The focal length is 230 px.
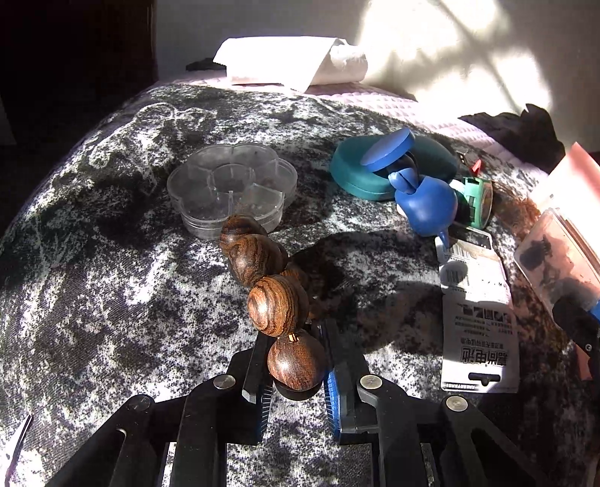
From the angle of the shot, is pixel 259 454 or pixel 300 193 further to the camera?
pixel 300 193

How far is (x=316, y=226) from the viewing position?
211mm

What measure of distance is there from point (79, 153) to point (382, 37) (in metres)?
0.578

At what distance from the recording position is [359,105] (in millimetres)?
372

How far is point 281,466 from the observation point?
0.108 m

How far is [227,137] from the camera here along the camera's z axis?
0.266 m

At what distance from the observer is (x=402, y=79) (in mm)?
505

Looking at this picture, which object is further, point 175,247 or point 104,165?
point 104,165

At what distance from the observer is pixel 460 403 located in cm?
6.0

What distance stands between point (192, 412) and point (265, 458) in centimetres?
8.3

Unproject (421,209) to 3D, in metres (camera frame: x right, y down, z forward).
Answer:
(0.097, -0.028, 0.203)

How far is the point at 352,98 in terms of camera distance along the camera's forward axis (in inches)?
15.14

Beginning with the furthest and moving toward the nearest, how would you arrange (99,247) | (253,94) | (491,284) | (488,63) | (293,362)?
(488,63) > (253,94) > (491,284) > (99,247) > (293,362)

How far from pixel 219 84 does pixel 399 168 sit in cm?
31.7

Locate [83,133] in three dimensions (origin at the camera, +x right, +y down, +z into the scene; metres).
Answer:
(-0.294, -0.153, 0.264)

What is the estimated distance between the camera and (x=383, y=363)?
153 mm

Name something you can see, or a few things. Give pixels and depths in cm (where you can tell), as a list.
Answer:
- wooden bead bracelet (275, 303)
- teal case (361, 175): 22.0 cm
- clear flower-shaped box (230, 186)
- tissue roll (297, 63): 34.1 cm
- blue toy (425, 209): 20.2 cm

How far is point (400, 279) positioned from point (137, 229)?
0.661 ft
